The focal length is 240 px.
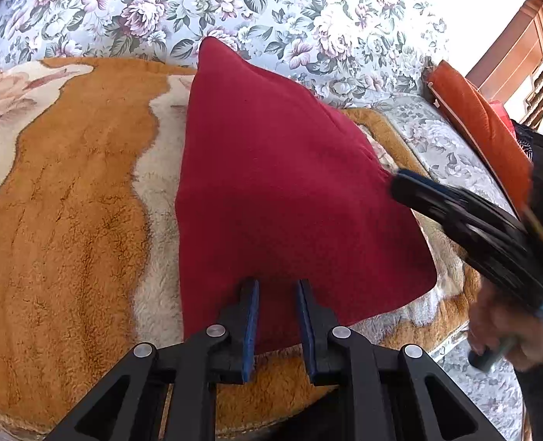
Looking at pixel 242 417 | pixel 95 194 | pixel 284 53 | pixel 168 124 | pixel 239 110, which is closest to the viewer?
pixel 242 417

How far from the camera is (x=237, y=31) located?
1.071ft

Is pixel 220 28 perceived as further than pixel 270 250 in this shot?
Yes

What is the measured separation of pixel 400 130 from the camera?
443 millimetres

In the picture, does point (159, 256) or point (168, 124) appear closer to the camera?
point (159, 256)

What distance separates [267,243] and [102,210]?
109 millimetres

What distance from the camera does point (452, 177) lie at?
36.2 cm

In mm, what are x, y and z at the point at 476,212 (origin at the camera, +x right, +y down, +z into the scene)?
(168, -9, 143)

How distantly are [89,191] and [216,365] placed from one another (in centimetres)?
14.2

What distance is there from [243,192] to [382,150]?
366 mm

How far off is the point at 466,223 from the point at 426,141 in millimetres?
409

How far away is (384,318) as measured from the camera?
176 millimetres

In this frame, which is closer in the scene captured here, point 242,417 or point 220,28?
point 242,417

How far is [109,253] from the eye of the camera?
0.375 ft

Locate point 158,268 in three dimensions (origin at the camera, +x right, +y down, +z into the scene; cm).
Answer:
(-6.5, 2.7, 12.4)

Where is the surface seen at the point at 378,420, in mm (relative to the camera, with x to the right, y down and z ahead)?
(26, 49, 39)

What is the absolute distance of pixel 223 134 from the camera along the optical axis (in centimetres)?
15.4

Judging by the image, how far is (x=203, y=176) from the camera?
138 millimetres

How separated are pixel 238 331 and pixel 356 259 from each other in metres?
0.10

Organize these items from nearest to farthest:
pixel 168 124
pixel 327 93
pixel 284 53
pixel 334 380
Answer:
pixel 334 380 → pixel 168 124 → pixel 284 53 → pixel 327 93

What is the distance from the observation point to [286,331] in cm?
12.0

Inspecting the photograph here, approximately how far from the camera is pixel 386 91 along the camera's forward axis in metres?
0.48

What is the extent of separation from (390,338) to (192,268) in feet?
0.56
